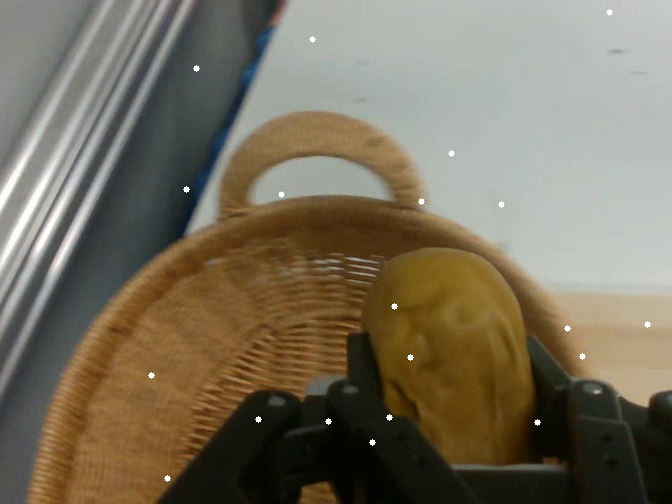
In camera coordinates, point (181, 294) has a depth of 0.357 metres.
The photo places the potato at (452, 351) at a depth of 0.151 metres.
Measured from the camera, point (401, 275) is 0.169 metres away.
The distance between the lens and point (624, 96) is 0.433 metres.
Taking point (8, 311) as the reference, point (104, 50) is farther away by 0.097 metres.
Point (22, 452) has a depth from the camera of 0.607 metres.
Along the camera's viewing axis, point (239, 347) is 0.374 metres out.
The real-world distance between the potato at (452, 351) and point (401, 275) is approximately 0.027 metres.
